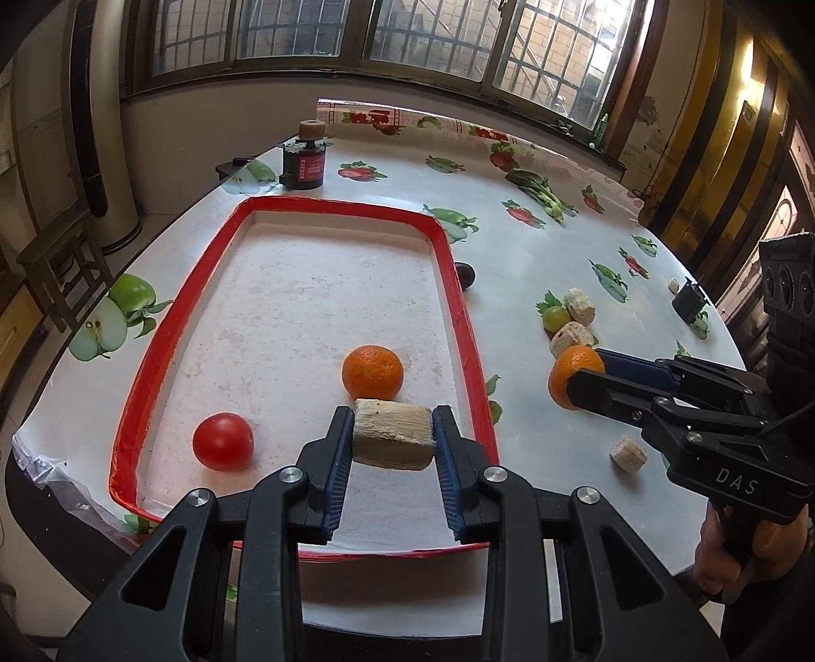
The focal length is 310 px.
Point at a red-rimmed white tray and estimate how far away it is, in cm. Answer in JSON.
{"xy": [298, 281], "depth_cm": 25.3}
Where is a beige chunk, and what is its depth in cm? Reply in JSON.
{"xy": [391, 433], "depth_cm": 10.6}
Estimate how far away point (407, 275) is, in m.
0.28
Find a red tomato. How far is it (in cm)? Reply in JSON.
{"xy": [222, 440], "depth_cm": 13.2}
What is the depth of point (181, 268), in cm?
23.4
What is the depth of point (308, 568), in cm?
12.2
